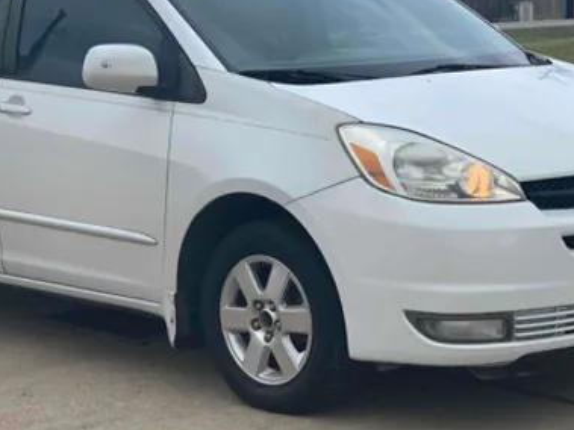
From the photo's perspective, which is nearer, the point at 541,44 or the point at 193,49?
the point at 193,49

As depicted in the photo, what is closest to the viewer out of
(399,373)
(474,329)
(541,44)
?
(474,329)

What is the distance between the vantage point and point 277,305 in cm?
526

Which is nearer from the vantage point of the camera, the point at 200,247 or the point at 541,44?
the point at 200,247

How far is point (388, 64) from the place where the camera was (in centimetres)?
568

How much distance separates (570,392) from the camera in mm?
5622

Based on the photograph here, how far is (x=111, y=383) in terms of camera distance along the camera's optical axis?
592 cm

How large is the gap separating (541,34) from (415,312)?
126 feet

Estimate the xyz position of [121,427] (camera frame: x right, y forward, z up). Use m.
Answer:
(-0.60, 5.31, -0.77)

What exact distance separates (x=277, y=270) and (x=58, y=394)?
3.75 ft

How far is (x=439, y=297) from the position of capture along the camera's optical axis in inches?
191

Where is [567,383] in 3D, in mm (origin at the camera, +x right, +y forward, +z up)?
(1089, 5743, -655)

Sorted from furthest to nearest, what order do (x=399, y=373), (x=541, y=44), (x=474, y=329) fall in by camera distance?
(x=541, y=44)
(x=399, y=373)
(x=474, y=329)

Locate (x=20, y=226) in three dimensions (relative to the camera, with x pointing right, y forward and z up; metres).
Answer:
(-1.13, 6.18, -0.05)

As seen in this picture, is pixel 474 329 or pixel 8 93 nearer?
pixel 474 329

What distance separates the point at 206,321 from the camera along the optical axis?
5.54 metres

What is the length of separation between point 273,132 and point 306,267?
0.51 metres

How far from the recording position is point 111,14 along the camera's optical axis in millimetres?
5988

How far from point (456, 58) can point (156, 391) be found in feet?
5.92

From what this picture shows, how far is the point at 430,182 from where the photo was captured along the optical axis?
492cm

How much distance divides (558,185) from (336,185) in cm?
75

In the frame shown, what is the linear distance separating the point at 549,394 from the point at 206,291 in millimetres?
1363

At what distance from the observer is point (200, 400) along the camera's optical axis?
5636 millimetres
